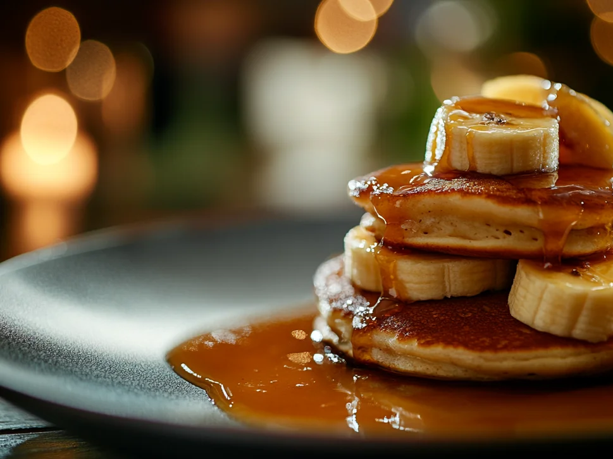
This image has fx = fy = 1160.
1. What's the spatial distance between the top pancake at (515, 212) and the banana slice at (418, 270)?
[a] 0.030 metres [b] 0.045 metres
a
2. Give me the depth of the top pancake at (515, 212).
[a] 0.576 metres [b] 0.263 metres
b
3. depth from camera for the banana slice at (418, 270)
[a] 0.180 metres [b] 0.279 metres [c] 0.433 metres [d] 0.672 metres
b
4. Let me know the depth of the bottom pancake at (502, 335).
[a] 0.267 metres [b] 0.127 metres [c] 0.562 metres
a
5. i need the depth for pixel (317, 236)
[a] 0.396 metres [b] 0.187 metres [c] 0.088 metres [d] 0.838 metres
a
